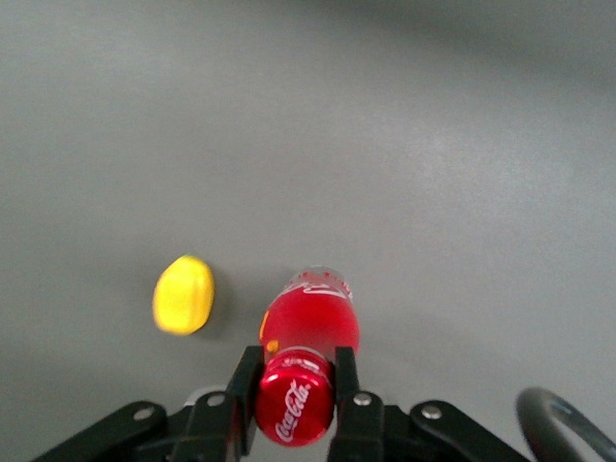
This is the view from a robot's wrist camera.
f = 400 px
Along the camera's viewing axis, the spot at (262,91) is 0.409 m out.
The Euclidean distance from the spot at (28,434) to the spot at (60,100) measures 0.378 m.
The camera sees the spot at (28,434) at a depth of 0.456 m.
The camera depth at the spot at (242,188) is 0.415 m.
The photo places the spot at (60,100) at a depth of 0.436 m.
Relative to the camera, the spot at (31,143) sits at a depth of 0.442 m.
From the spot at (31,143) to the spot at (126,194) it is 0.124 m.
